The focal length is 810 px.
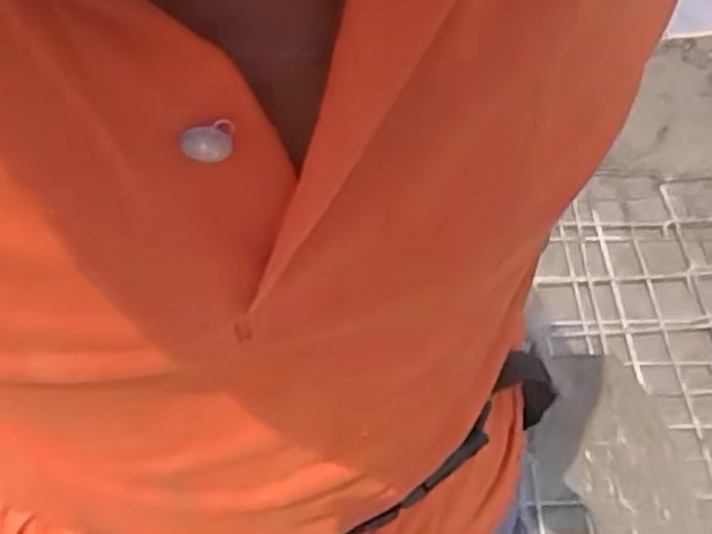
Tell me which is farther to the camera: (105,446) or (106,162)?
(105,446)

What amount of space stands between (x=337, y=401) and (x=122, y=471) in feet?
0.255

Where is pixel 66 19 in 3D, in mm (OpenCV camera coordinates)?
(-55, -47, 149)

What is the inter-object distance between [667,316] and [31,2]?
1.488m

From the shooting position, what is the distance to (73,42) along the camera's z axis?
5.98 inches

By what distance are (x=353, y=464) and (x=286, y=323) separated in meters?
0.104

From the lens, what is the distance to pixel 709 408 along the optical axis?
4.525ft

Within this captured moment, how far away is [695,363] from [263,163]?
140.0 cm

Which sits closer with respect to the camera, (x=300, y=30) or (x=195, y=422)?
(x=300, y=30)

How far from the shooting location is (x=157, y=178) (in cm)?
17.9

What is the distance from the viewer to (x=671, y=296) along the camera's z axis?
59.88 inches

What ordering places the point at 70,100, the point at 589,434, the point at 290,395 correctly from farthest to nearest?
1. the point at 589,434
2. the point at 290,395
3. the point at 70,100

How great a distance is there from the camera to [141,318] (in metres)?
0.207

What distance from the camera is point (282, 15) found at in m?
0.169

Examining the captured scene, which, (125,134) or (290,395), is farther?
(290,395)

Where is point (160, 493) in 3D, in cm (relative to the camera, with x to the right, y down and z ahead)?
(-6.9, 8.0, 28.7)

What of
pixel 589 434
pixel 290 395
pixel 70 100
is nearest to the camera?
pixel 70 100

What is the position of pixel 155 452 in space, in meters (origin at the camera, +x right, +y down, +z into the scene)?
(-0.066, 0.061, 0.266)

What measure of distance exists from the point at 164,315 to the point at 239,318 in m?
0.020

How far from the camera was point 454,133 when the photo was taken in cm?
19.5

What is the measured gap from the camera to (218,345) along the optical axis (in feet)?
0.728

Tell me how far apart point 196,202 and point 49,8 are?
2.15 inches

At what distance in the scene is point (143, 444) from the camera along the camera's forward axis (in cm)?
26.2
